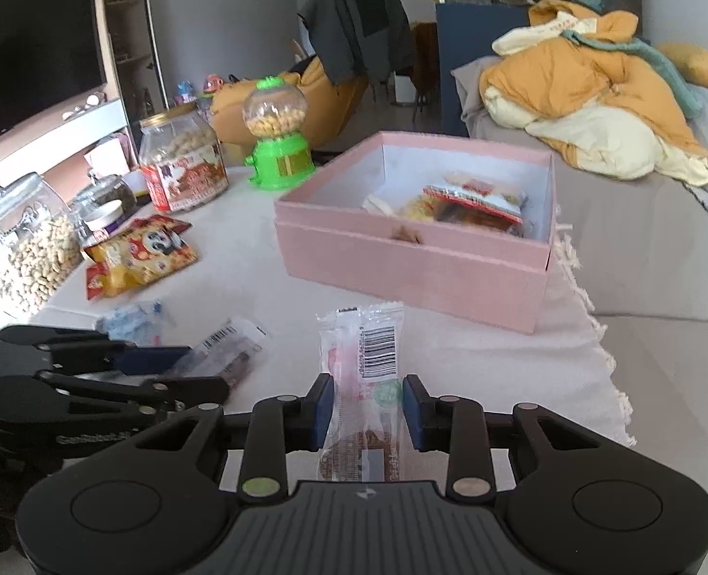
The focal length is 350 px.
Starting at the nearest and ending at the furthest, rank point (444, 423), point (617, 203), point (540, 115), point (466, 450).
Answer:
point (466, 450), point (444, 423), point (617, 203), point (540, 115)

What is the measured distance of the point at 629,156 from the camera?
52.8cm

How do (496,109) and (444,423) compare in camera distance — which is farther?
(496,109)

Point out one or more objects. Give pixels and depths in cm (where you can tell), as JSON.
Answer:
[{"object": "pink box", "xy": [409, 261], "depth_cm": 22.9}, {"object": "clear-wrapped snack bar", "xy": [366, 357]}]

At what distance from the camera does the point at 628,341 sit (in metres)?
0.303

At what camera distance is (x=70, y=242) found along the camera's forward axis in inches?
22.03

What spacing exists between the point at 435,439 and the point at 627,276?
17.89 inches

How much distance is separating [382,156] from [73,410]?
1.268ft

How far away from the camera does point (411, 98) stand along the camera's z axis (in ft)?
10.438

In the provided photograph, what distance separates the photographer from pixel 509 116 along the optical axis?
87.6cm

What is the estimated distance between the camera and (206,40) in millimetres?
2542

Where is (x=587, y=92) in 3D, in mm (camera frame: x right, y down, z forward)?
(586, -503, 663)

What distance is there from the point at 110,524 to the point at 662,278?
0.576 meters

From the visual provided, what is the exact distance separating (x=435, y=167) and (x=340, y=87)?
1227mm

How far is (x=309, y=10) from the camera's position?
42.31 inches

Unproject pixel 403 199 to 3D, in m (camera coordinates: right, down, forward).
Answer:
(0.055, -0.099, 0.389)

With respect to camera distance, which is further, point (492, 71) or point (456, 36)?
point (456, 36)

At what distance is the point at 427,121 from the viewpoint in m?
2.635
